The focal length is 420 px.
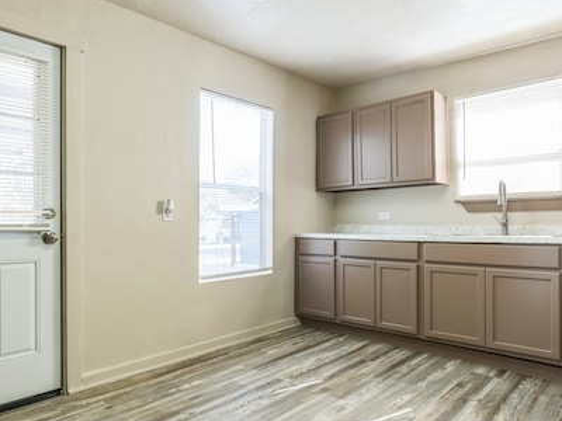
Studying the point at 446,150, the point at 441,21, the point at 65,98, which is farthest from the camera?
the point at 446,150

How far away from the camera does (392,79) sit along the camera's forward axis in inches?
165

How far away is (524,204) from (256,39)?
2.53 meters

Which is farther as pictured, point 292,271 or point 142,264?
point 292,271

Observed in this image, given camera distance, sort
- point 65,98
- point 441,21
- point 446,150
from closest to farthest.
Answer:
point 65,98 < point 441,21 < point 446,150

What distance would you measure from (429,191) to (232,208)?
1832mm

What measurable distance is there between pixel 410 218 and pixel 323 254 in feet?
3.04

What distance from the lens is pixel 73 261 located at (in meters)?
2.54

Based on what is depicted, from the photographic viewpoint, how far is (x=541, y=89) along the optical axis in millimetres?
3336

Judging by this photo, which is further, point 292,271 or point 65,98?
point 292,271

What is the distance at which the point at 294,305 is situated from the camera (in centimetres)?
404

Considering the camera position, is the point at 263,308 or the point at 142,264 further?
the point at 263,308

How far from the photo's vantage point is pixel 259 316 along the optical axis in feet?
12.1

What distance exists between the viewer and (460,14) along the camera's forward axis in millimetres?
2926

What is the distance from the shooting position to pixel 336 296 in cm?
372

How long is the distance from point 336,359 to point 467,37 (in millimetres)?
2671

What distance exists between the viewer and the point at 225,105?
3.59 m

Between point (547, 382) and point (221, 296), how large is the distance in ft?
7.89

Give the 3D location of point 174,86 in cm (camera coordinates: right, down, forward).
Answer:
(-78, -90, 315)

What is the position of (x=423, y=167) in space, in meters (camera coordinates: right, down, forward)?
(1.24, -0.36, 3.60)

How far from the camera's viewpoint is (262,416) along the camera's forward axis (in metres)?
2.13

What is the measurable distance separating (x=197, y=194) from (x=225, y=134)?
630 millimetres

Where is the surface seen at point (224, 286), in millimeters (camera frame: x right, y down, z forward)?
(-469, 643, 3427)
